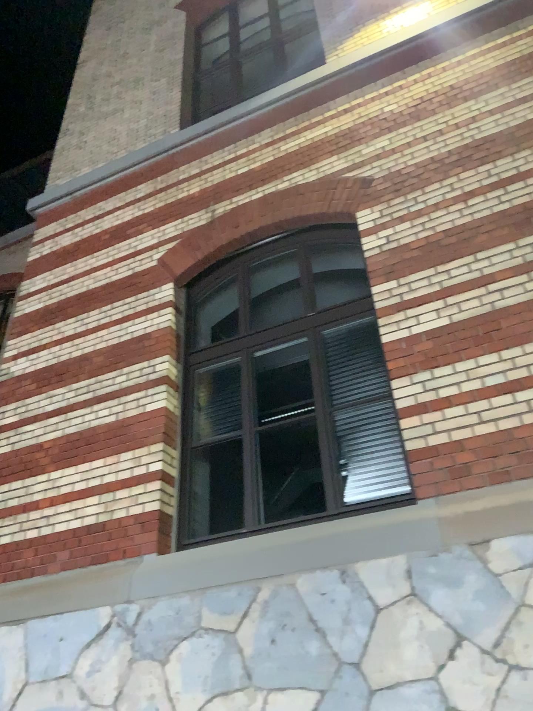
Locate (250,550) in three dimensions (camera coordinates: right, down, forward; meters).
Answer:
(-0.09, 1.15, 3.38)

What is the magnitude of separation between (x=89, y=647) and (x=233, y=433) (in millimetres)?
1662

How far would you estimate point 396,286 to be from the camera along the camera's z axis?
409cm

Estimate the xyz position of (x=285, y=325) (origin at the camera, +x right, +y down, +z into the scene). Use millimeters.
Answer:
(164, -186, 4703)

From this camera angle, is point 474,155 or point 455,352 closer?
point 455,352

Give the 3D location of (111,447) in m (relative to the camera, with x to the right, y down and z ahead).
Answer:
(-1.16, 0.74, 4.43)

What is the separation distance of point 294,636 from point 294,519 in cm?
87

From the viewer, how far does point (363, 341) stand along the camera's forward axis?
14.2 ft

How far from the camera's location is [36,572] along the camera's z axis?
4113 mm

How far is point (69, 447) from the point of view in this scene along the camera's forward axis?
4.63 m

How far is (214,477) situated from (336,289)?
1751mm

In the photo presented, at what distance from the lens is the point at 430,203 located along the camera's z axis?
4.36 m

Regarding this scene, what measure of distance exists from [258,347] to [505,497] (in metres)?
2.27

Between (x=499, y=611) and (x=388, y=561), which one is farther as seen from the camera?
(x=388, y=561)

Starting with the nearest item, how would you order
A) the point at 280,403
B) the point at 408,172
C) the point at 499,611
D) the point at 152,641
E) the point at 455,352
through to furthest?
the point at 499,611
the point at 152,641
the point at 455,352
the point at 280,403
the point at 408,172

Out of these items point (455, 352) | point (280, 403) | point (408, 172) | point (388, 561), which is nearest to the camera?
point (388, 561)

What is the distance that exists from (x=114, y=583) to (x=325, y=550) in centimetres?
140

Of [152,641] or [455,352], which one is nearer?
[152,641]

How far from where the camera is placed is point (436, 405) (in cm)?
351

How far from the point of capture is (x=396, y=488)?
3613 millimetres

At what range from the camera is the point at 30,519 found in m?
4.37

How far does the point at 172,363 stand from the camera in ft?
15.4

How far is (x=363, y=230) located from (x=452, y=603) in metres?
2.74
